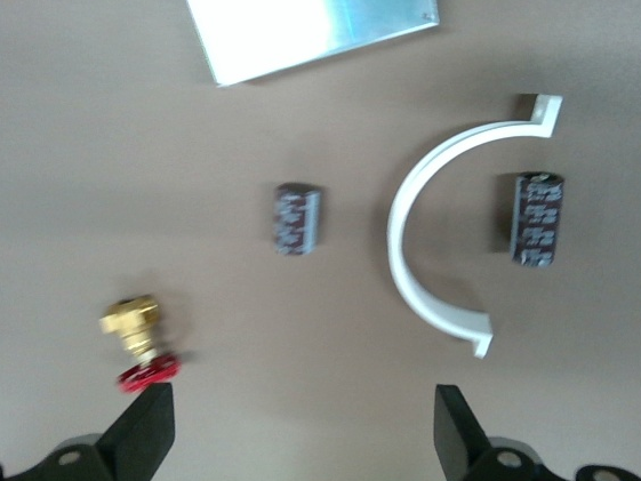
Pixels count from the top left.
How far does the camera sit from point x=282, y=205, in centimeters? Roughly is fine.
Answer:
~31 cm
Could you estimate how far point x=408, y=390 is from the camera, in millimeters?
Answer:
~397 mm
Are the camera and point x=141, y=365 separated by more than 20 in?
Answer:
no
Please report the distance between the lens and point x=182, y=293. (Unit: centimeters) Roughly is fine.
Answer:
~37 cm
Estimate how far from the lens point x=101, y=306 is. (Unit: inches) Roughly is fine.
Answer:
~15 in
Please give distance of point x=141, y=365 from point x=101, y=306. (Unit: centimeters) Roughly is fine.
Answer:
~6 cm
